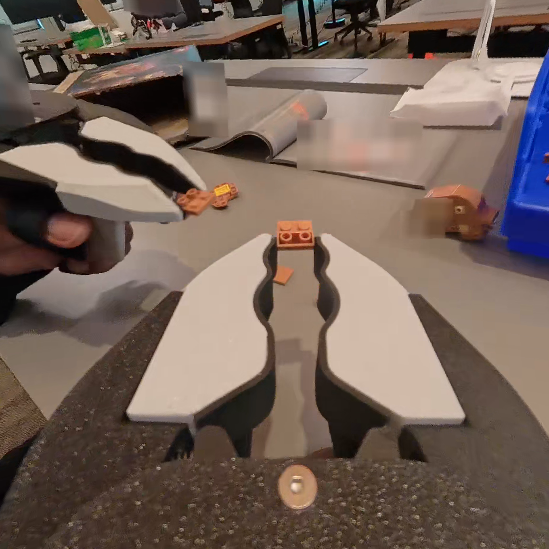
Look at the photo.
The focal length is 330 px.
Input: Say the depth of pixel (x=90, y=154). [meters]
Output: 0.195 m
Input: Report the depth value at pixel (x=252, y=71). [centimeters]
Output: 74.9 cm
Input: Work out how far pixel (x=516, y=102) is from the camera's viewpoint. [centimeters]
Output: 39.0 cm
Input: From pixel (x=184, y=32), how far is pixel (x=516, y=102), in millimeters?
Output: 3142 mm
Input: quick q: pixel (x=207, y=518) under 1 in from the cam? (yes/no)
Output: no
